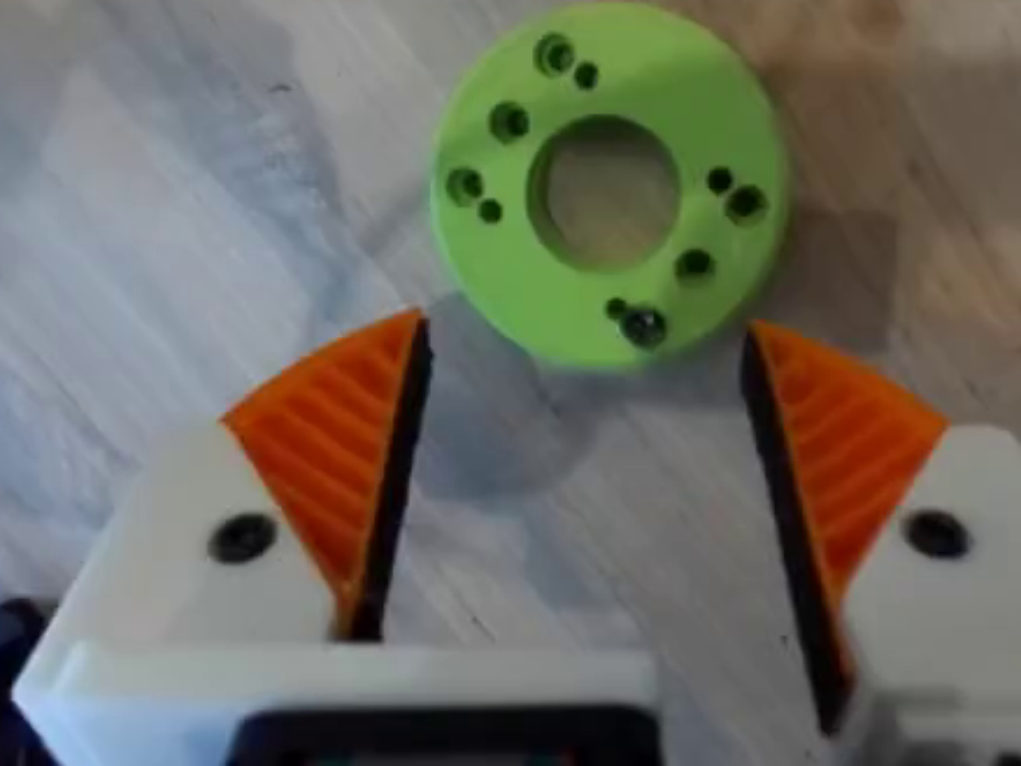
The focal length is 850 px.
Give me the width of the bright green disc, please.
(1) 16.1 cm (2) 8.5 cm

2

